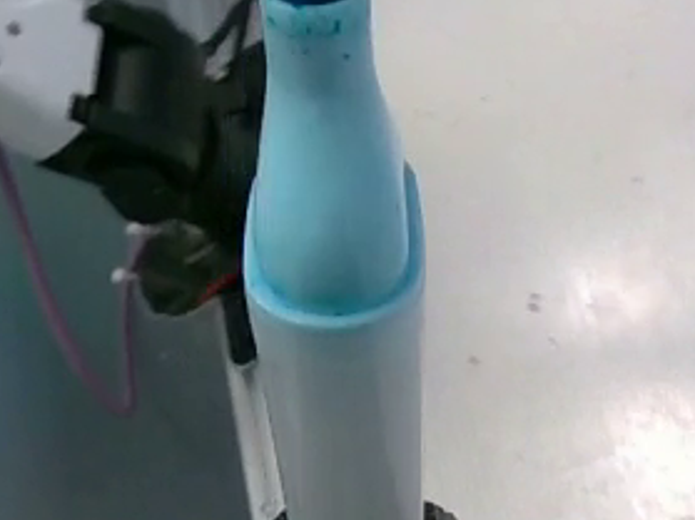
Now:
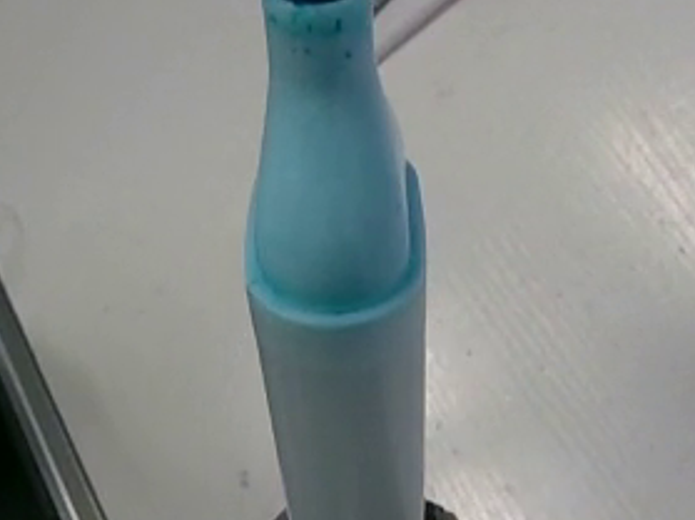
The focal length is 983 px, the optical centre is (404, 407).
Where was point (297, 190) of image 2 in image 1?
moved
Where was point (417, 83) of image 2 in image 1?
out of view
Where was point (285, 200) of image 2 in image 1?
moved
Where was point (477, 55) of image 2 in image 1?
out of view
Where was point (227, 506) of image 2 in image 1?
[509, 326]
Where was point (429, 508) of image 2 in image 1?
on the gripper
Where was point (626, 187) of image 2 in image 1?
out of view
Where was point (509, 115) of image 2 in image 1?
out of view
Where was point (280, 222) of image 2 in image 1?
moved
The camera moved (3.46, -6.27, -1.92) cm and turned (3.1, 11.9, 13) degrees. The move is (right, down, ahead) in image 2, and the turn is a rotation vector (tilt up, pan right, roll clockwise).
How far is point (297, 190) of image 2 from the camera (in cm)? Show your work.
Match in image 1: it moved, so can't triangulate
Depth by eye ≈ 7.3 cm
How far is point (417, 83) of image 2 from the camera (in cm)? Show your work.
Match in image 1: out of view, so can't triangulate
Depth by eye ≈ 48.0 cm
